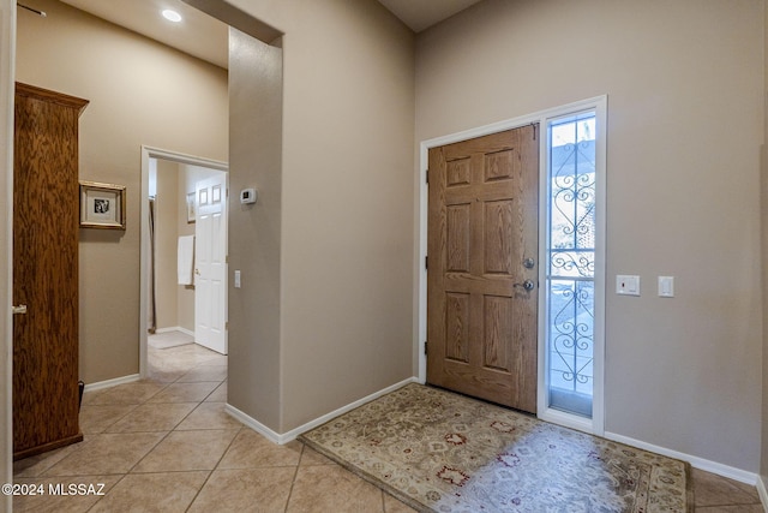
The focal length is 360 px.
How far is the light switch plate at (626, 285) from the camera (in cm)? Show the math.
Edges: (616, 285), (640, 285)
Physical size ≈ 14.7 cm
Apparent size = 640 - 616 = 24 px
Distance from the camera = focal length × physical size / apparent size = 360 × 14.7 / 24 = 220.5 cm
